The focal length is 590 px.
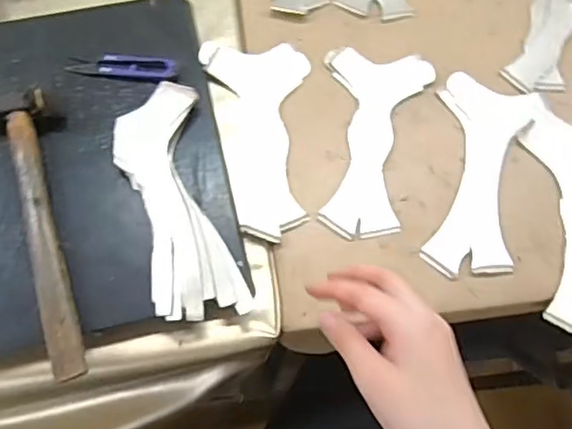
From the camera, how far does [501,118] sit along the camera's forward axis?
0.54 metres

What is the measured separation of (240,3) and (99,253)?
28.7 centimetres

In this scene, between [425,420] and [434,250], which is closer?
[425,420]

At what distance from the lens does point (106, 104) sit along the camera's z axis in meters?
0.50

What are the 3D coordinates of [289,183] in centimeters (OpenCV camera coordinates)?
(0.2, -2.8, 51.5)

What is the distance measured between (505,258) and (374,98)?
0.597 feet

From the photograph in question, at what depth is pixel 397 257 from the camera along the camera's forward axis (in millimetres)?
491

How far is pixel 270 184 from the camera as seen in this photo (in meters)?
0.51

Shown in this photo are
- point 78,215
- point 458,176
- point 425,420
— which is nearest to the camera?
point 425,420

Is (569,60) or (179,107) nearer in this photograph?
(179,107)

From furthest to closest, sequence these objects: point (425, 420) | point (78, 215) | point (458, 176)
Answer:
1. point (458, 176)
2. point (78, 215)
3. point (425, 420)

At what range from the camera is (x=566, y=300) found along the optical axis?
0.48m

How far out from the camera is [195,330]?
469mm

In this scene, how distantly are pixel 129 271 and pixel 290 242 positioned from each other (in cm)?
13.3

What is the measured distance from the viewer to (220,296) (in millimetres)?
450

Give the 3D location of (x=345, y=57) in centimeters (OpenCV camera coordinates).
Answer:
(5.6, -15.0, 55.7)

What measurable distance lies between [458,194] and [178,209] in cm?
24.0

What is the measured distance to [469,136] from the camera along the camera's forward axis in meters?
0.53

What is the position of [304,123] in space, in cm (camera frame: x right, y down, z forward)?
(1.7, -8.4, 53.6)

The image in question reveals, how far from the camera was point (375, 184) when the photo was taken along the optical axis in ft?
1.69

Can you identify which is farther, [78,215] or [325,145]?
[325,145]

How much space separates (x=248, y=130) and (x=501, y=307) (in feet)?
0.86

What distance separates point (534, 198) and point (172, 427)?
75.4 centimetres
